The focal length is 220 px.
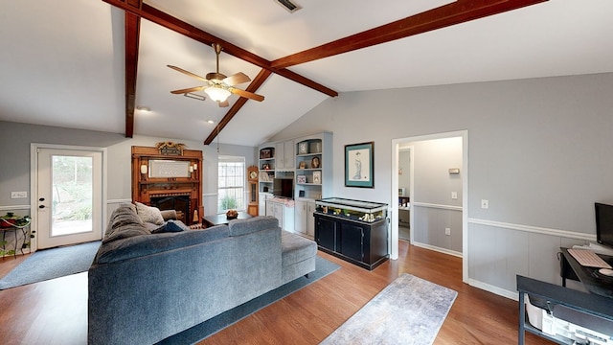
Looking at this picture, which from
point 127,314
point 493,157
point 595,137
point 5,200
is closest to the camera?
point 127,314

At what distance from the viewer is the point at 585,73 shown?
2203mm

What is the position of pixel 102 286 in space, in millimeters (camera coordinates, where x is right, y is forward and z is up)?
(-1511, 1607, -843)

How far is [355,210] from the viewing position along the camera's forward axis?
12.2 ft

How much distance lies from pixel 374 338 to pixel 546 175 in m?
2.60

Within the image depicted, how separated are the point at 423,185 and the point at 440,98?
72.3 inches

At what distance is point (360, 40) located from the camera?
2275mm

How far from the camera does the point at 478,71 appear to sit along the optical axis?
8.43 ft

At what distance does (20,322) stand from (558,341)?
4.77 meters

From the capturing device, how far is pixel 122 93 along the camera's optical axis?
12.1 feet

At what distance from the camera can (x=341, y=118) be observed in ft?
15.0

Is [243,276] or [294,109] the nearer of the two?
[243,276]

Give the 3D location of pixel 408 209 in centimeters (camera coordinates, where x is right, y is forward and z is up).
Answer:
(230, 489, -83)

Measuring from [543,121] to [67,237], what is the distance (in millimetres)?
8013

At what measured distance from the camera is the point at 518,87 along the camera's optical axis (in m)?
2.59

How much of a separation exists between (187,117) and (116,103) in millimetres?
1170

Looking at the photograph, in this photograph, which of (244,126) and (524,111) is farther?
(244,126)

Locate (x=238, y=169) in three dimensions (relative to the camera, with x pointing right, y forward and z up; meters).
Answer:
(-2.22, 7.01, 0.11)

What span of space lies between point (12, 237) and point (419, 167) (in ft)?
25.4

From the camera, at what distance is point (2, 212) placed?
12.7 ft

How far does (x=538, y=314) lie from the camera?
5.85 feet

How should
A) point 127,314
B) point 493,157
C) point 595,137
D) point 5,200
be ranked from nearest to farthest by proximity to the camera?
1. point 127,314
2. point 595,137
3. point 493,157
4. point 5,200

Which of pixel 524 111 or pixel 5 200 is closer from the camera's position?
pixel 524 111
